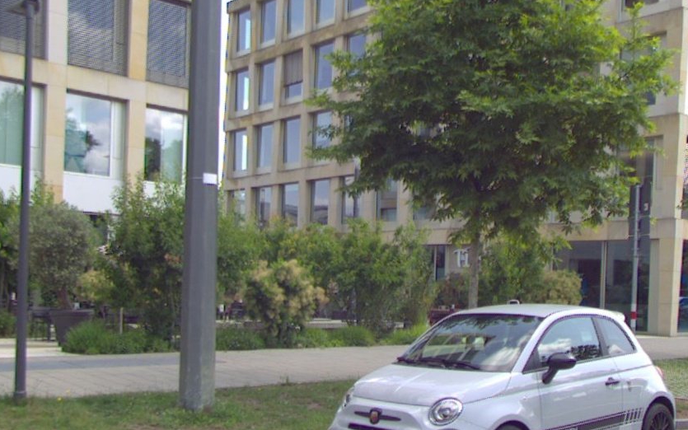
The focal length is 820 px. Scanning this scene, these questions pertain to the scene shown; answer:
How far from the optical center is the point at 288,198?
163 ft

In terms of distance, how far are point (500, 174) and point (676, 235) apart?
21588mm

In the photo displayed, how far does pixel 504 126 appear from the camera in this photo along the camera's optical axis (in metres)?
12.1

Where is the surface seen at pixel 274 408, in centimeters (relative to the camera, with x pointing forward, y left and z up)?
(1035, 89, -239)

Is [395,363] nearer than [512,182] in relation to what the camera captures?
Yes

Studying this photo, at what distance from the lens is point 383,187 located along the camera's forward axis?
13250 mm

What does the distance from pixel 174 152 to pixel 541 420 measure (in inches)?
962

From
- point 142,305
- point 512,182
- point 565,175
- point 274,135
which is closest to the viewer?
point 565,175

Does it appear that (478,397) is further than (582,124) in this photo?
No

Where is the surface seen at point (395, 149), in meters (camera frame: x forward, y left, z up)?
(12.73, -0.80, 0.95)

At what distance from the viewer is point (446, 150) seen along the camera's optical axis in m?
13.2

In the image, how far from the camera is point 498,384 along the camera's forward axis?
20.5 ft

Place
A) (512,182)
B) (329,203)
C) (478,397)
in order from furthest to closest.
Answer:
(329,203) → (512,182) → (478,397)

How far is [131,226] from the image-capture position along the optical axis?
15.5m

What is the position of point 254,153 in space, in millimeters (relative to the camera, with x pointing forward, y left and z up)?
(51173, 5580, 3611)

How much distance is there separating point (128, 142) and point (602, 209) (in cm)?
1895

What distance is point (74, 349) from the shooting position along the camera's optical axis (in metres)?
15.5

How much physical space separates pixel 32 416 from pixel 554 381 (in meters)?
5.76

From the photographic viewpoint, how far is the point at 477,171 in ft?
38.4

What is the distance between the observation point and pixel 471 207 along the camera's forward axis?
12806mm

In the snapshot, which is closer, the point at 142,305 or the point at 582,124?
the point at 582,124

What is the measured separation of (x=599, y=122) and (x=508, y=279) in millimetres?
15365

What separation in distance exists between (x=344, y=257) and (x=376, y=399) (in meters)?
13.5
